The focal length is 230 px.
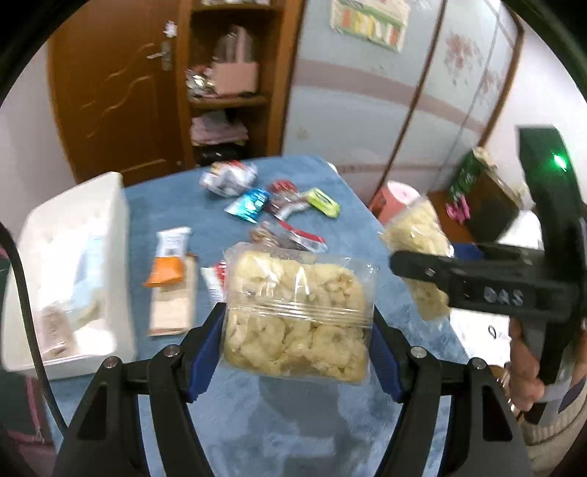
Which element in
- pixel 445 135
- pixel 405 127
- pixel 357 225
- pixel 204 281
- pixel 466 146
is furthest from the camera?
pixel 466 146

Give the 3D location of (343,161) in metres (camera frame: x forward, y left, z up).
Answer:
(1.100, -0.272, 0.456)

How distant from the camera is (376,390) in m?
0.222

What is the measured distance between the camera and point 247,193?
37.3 cm

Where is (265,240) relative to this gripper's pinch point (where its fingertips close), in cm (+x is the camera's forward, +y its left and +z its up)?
(18.2, 3.6, 4.7)

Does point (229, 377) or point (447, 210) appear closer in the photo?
point (229, 377)

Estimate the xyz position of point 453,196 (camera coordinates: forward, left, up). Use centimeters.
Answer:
(176.3, -159.0, 51.5)

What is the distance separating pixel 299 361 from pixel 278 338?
0.014 m

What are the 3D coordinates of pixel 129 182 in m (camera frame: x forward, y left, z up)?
(1.226, 1.129, 0.464)

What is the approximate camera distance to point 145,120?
981 millimetres

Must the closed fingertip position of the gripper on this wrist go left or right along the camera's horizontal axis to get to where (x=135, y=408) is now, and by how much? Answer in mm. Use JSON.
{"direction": "left", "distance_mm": 56}

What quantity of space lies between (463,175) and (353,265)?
2.328 meters

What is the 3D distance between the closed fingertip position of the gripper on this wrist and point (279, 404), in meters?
0.156

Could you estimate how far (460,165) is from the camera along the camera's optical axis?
1614 millimetres

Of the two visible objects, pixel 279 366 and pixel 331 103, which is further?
pixel 331 103

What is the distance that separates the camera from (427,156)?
52.11 inches

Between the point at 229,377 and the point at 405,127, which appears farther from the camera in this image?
the point at 405,127

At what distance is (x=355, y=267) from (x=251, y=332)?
0.184ft

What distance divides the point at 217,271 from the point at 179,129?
1310 millimetres

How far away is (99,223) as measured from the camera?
0.224 meters

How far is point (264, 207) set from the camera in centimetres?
38.3

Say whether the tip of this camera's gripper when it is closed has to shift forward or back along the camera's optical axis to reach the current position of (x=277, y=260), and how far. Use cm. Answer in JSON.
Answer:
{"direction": "back", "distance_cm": 3.1}

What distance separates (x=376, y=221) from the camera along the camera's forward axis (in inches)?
16.29

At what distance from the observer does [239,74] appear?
2.233ft

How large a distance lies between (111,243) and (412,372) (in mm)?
321

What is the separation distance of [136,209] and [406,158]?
1483 mm

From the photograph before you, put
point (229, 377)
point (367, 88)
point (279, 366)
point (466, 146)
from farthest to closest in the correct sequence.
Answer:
point (466, 146) > point (367, 88) > point (229, 377) > point (279, 366)
